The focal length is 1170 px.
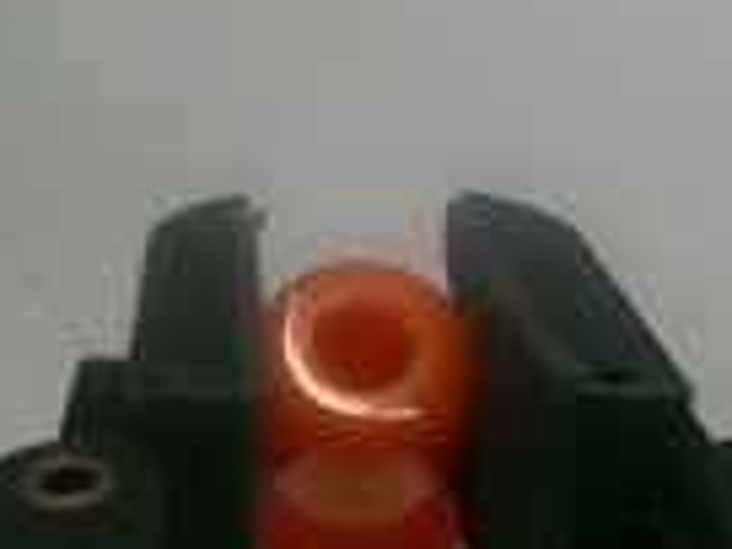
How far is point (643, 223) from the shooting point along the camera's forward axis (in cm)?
26.7

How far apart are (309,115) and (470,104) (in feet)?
0.135

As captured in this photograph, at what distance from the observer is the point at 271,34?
1.083 feet

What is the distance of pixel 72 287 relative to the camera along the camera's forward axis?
0.260 meters

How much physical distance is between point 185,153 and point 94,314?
0.058 metres

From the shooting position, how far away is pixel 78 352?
0.247m

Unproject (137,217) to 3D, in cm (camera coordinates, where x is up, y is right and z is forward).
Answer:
(1.4, -5.5, 27.6)

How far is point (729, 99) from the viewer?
29.7 cm

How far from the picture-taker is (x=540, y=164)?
0.929 ft

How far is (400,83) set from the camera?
31.0cm

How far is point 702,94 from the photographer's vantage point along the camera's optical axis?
30.0cm

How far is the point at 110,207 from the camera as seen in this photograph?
0.280 metres

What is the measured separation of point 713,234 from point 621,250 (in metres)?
0.021

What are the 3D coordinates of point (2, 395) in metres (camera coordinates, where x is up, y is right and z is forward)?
(-0.025, -0.076, 0.239)

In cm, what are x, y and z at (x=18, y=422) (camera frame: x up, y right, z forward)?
(-3.0, -7.1, 23.3)
